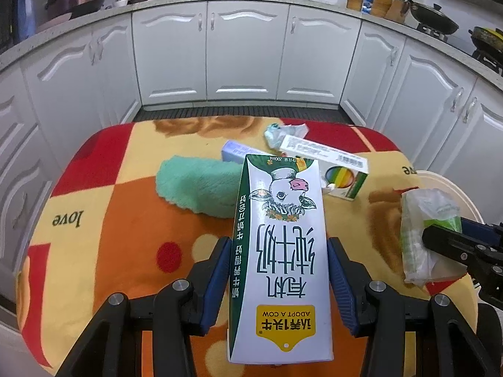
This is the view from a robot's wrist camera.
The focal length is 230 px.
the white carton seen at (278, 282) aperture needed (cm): 5
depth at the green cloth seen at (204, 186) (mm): 205
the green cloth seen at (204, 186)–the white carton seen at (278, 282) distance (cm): 14
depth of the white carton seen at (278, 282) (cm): 10
